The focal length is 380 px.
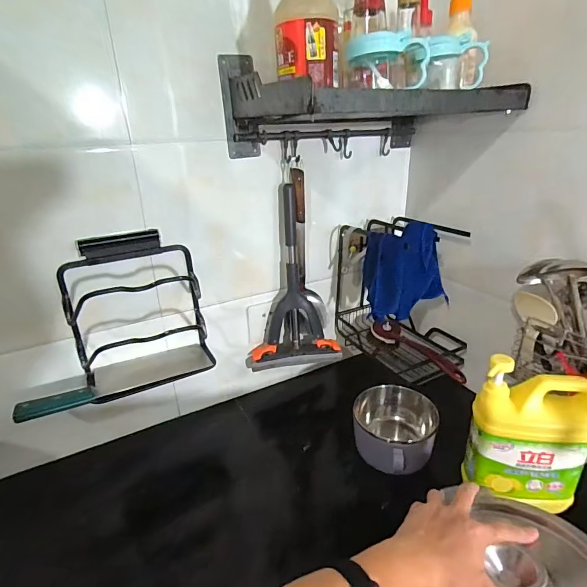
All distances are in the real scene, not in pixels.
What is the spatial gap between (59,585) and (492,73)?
3.695 ft

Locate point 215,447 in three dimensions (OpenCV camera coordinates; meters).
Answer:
(-0.173, 0.340, 0.842)

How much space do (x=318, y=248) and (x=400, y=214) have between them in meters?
0.221

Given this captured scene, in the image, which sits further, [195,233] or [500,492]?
[195,233]

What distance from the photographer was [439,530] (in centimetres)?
39.6

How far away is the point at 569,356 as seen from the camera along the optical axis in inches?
23.43

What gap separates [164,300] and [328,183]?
39.8 centimetres

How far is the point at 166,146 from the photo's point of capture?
0.619 metres

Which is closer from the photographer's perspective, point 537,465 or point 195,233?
point 537,465

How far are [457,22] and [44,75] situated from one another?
61.2cm

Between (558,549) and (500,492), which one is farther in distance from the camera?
(500,492)

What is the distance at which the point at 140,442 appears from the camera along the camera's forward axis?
755 millimetres

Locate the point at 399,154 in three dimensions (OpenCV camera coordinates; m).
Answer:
(0.231, -0.301, 0.827)

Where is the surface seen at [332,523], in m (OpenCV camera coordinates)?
(0.097, 0.577, 0.954)

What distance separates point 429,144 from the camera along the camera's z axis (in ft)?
2.554

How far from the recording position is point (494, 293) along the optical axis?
75.5 centimetres

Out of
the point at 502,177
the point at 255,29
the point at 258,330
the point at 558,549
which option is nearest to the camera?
the point at 558,549

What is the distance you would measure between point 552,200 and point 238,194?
53.6 centimetres

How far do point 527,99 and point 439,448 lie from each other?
2.572 ft

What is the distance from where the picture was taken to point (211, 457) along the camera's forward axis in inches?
33.01

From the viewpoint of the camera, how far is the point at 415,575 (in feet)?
1.146

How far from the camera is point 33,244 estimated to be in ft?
2.473

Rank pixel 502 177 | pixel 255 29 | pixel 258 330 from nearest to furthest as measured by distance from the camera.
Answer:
pixel 255 29 < pixel 502 177 < pixel 258 330
